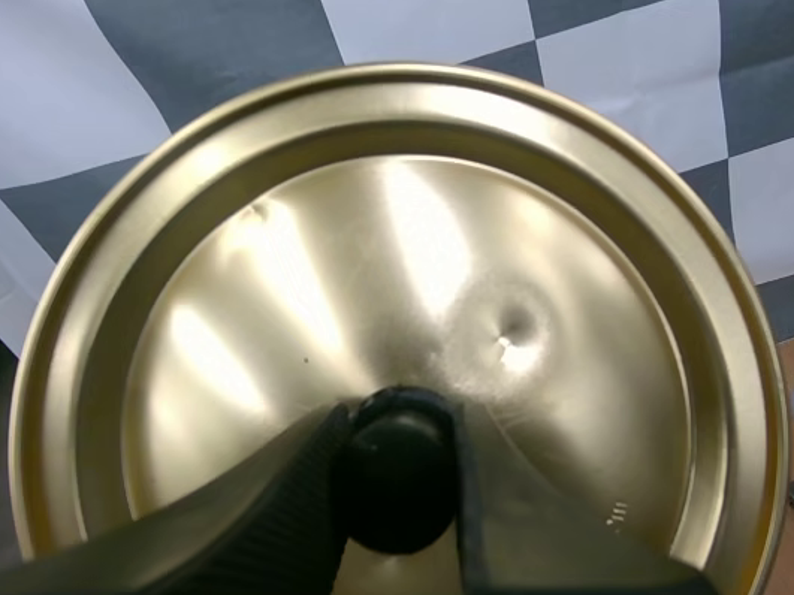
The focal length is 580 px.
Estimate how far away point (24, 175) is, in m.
0.463
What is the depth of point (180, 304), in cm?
15.1
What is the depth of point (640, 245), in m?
0.148
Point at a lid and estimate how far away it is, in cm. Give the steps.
Pixel: (359, 229)
Endpoints: (45, 293), (776, 360)
Size in the image = √((776 − 45)² + (360 − 293)²) = 734 px
Physical size ≈ 17.8 cm
Distance = focal length × physical size ÷ size in the image = 580 × 17.8 ÷ 734 = 14.1 cm
